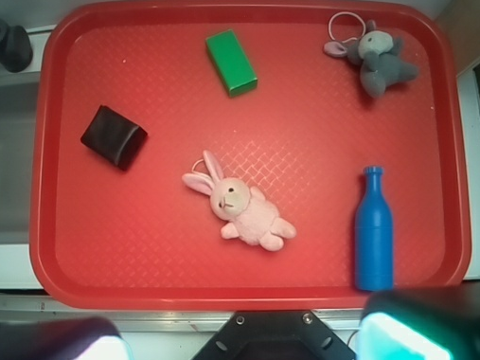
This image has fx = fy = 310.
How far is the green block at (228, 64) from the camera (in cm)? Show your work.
Physical size ≈ 3.0 cm
Endpoints: (218, 69), (245, 56)
Size in the image = √((245 - 218)² + (69 - 56)²) = 30 px
Depth = focal length × physical size / size in the image = 310 × 3.0 / 30 = 31.0 cm
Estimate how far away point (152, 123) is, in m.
0.30
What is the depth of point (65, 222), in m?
0.29
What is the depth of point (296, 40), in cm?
31.4
